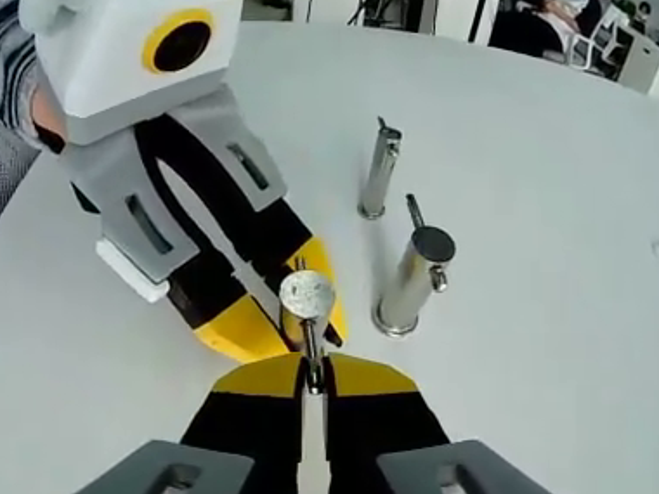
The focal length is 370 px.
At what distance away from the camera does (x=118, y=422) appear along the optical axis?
0.141m

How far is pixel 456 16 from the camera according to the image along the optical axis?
1.617 metres

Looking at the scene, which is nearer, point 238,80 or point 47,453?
point 47,453

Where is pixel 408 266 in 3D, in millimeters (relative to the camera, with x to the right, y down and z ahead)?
(34, 9, 156)

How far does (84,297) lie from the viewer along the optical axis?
17.7cm

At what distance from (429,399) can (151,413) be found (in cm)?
13.4

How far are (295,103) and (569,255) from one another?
0.909ft

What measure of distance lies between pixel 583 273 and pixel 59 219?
1.267ft

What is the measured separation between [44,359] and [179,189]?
14.9cm

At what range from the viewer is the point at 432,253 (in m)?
0.146

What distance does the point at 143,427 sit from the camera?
0.142 m

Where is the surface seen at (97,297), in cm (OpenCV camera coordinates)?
(-13.0, 3.3, 17.9)

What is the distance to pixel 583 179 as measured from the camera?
310mm

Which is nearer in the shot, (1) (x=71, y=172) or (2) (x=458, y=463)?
(2) (x=458, y=463)

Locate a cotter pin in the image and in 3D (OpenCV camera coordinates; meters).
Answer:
(316,357), at (-0.004, 0.038, 0.122)

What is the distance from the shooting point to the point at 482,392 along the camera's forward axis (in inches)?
6.85

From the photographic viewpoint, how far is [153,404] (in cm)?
15.0
